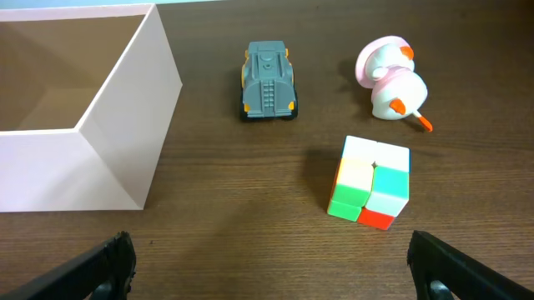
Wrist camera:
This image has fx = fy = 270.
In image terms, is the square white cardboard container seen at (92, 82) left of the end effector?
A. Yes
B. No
A
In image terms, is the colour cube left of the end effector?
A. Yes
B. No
B
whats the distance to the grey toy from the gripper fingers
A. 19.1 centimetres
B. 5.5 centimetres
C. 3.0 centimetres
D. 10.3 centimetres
A
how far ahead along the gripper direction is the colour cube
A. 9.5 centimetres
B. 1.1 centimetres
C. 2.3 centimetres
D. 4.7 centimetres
A
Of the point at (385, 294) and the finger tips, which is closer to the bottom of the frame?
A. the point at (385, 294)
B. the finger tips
A
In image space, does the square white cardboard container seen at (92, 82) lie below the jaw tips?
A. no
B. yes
A
